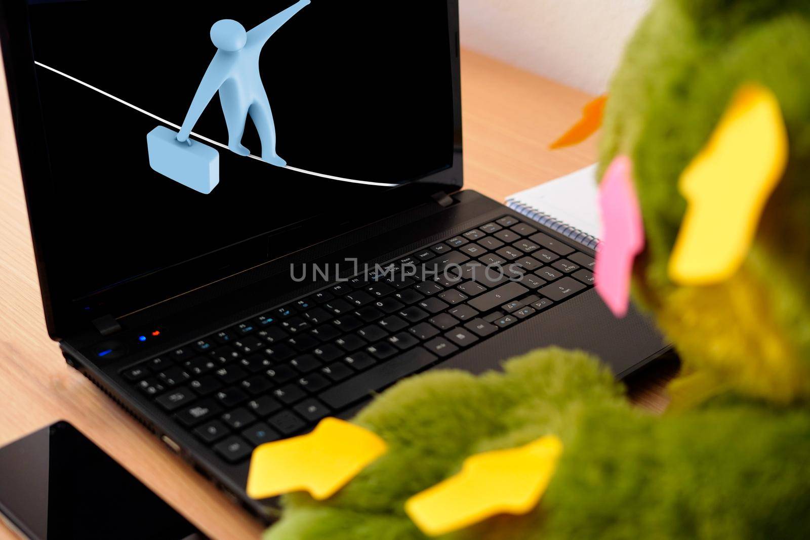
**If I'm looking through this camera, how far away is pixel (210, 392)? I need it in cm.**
about 69.8 cm

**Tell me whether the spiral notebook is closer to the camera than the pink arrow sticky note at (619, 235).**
nope

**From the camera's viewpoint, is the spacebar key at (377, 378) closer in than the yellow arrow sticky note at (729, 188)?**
nope

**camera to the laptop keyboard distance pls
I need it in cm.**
about 75.4 cm

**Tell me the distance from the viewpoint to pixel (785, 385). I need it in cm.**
about 52.6 cm

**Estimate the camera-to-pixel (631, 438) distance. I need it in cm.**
about 53.3 cm

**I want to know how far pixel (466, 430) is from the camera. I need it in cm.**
about 59.4 cm

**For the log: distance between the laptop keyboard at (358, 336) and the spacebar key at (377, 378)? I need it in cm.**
about 4.2 cm

